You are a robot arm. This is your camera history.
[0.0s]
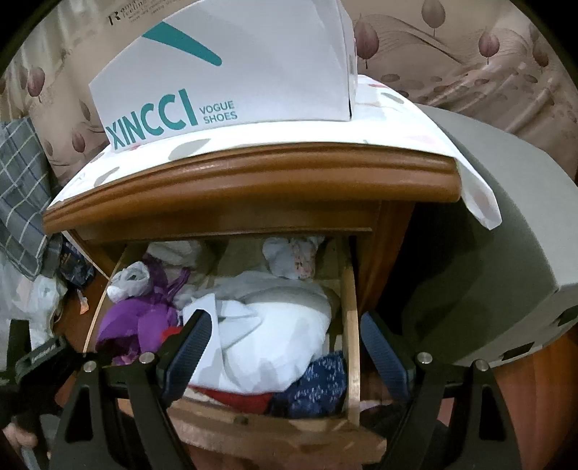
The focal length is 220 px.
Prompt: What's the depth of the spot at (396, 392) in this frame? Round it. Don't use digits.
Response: six centimetres

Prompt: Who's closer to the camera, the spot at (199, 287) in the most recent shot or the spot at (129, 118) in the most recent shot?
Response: the spot at (129, 118) in the most recent shot

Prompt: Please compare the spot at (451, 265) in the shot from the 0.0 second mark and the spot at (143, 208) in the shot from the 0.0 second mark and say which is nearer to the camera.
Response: the spot at (143, 208) in the shot from the 0.0 second mark

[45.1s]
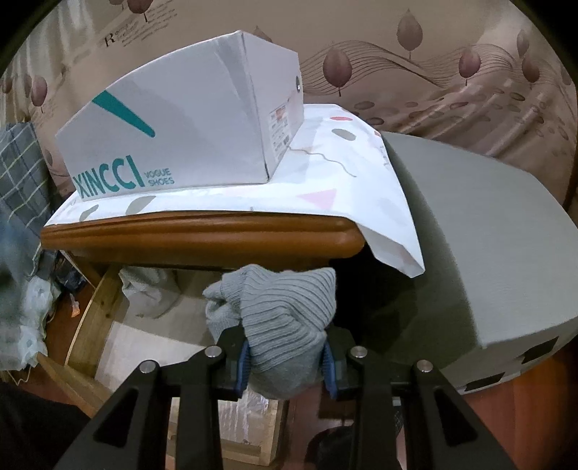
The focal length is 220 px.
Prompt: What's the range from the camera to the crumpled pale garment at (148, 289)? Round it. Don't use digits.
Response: thirty-two centimetres

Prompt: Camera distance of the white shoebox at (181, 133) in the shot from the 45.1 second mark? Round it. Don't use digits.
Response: thirteen centimetres

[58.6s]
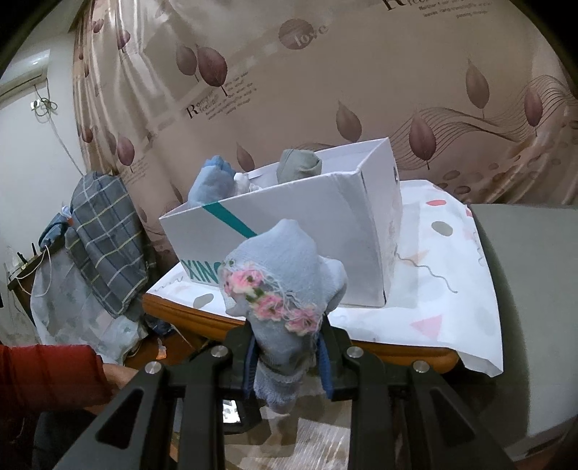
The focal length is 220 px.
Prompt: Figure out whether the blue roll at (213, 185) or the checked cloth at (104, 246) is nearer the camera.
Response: the blue roll

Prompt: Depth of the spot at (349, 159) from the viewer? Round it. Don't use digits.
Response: thirty-two centimetres

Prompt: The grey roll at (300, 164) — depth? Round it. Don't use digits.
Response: twenty-two centimetres

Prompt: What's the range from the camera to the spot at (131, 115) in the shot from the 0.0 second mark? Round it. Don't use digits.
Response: sixteen centimetres

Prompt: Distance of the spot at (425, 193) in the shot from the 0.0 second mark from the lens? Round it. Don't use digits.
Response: ten centimetres

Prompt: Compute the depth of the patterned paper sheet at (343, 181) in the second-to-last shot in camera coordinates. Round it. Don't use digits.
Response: fifteen centimetres

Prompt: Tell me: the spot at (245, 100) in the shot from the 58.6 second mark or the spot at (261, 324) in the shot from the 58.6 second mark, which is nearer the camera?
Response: the spot at (261, 324) in the shot from the 58.6 second mark

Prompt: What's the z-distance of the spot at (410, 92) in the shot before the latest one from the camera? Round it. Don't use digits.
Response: thirty-one centimetres

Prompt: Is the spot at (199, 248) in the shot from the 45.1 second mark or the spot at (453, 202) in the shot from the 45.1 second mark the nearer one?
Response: the spot at (199, 248) in the shot from the 45.1 second mark

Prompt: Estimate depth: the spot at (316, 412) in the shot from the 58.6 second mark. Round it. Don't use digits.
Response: twenty-nine centimetres

